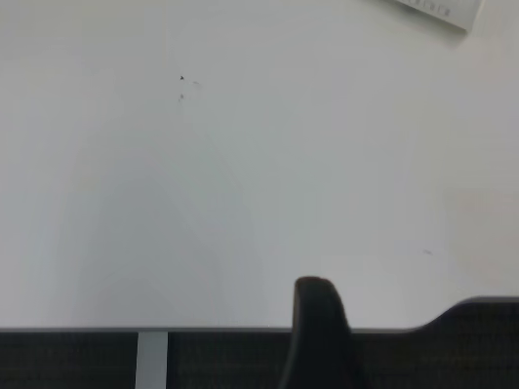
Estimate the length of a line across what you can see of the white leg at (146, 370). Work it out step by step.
Real size: about 6.7 cm
Edges: (135, 370), (166, 371)
Size in the image = sqrt((166 - 135)^2 + (371 - 370)^2) = 31 px
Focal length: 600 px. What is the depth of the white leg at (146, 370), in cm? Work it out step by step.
Distance = focal length * real size / size in the image = 600 * 6.7 / 31 = 129.7 cm
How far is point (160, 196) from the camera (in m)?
0.519
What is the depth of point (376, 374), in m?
1.294
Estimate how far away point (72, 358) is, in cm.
132.4
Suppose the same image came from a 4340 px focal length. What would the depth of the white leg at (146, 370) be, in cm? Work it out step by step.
Distance = focal length * real size / size in the image = 4340 * 6.7 / 31 = 938.0 cm
